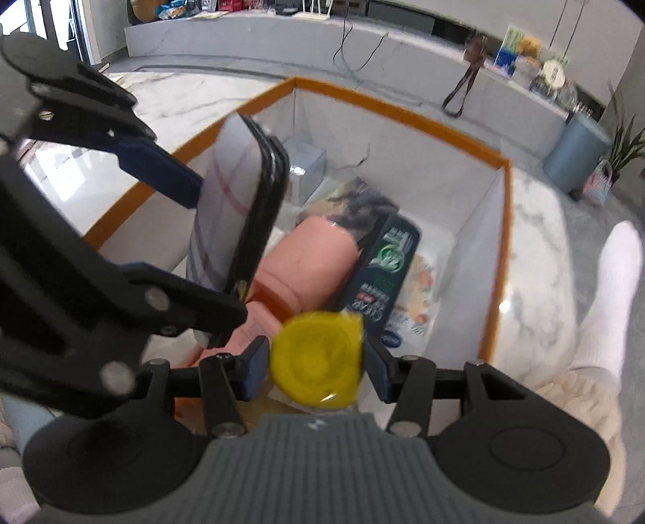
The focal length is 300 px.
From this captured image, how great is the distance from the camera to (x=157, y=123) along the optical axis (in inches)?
15.40

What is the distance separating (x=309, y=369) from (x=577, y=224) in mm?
1515

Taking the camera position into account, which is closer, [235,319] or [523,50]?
[235,319]

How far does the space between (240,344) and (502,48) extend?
6.072 feet

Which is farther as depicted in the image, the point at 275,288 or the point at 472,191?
the point at 472,191

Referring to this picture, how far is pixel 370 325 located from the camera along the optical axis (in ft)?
0.686

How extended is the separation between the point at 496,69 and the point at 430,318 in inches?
63.42

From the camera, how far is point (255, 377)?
0.106m

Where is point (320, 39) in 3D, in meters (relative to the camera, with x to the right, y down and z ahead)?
(0.012, -1.253, 1.284)

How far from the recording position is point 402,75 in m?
1.296

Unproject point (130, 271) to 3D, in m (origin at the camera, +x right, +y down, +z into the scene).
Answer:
(-0.049, 0.000, 0.069)

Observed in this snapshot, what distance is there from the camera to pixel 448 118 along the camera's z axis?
1287mm

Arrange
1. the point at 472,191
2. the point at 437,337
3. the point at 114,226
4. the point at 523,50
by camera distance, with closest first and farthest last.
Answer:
the point at 114,226, the point at 437,337, the point at 472,191, the point at 523,50

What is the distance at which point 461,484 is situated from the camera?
3.8 centimetres

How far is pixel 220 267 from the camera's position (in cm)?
10.9

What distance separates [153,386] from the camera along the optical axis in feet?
0.226

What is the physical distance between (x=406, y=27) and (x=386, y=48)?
1.013ft

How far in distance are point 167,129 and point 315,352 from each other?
1.380 ft

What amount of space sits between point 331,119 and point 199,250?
21.3 cm

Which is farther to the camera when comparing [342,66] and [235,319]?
[342,66]

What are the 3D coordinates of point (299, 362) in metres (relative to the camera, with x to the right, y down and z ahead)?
(-0.009, 0.040, 0.131)

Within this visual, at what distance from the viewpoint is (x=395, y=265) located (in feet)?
0.744

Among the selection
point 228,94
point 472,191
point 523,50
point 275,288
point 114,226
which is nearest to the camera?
point 114,226
